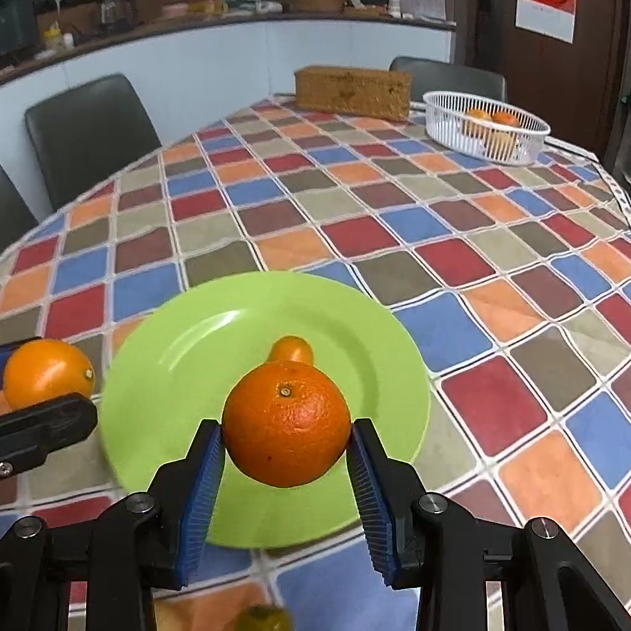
Q: Taking horizontal pixel position as a number rising toward the right, does the large orange at x=285, y=420 score lower than the small orange fruit at x=42, y=369?
A: No
Q: Which side of centre would the green plate at x=176, y=369 appear on in a copy of this photo wrongly mirrored left-to-right once, left or right?
A: Right
